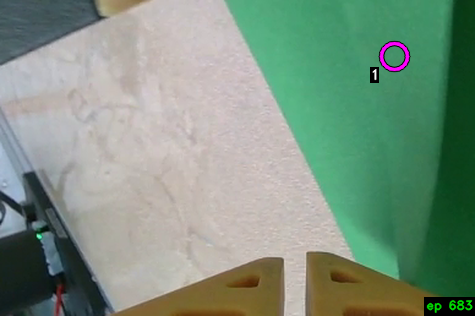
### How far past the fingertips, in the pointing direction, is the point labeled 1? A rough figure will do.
The along-axis distance from the fingertips to the point labeled 1 works out to 13 mm.

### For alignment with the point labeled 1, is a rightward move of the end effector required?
yes

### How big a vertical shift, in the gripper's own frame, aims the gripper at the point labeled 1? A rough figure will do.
Aligning the fingers with the point labeled 1, as seen in the wrist camera, takes a vertical move of 41 mm up.

